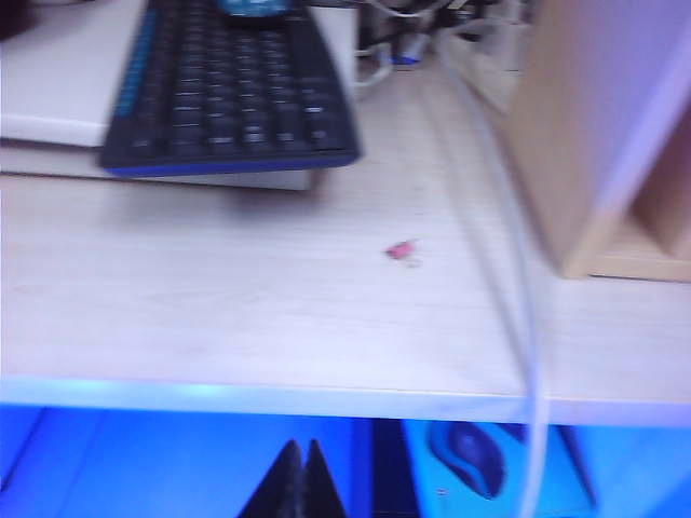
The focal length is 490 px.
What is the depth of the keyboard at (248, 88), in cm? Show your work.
Real size: about 13.6 cm
Edge pixels: (121, 88), (341, 88)
Size in the image = 341 - 121 = 220 px
Depth = focal length * real size / size in the image = 490 * 13.6 / 220 = 30.3 cm
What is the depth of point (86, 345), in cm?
25.4
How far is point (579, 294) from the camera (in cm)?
30.7
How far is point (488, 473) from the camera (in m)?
0.489
